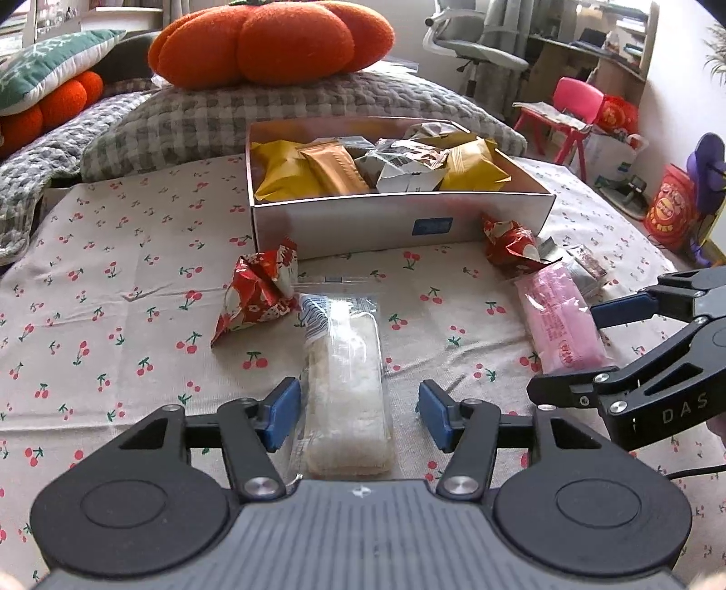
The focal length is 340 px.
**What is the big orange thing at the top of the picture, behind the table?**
A pumpkin-shaped cushion

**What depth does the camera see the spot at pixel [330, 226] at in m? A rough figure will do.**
0.22

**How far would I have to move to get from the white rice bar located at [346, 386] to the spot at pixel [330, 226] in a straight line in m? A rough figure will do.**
0.11

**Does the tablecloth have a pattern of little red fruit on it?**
Yes, it is printed with small red cherries.

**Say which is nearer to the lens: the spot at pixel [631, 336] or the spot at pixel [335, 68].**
spot at pixel [631, 336]

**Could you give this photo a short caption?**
Robot grippers among wrapped snacks

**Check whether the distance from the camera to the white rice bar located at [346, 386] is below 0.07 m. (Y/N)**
N

